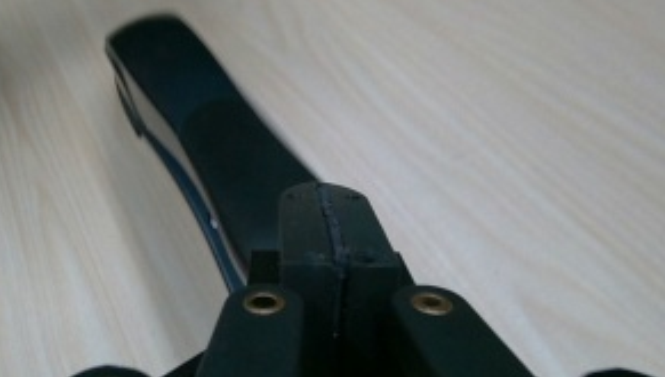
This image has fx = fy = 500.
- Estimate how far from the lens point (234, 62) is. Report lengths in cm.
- ~31.7 centimeters
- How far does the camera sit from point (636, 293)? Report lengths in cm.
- ~23.5 centimeters
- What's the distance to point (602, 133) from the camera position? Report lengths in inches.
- ~11.1 inches
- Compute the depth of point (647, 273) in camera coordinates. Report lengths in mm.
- ~240 millimeters
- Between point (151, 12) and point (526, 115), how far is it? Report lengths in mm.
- ~258 millimeters
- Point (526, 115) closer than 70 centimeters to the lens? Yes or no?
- yes
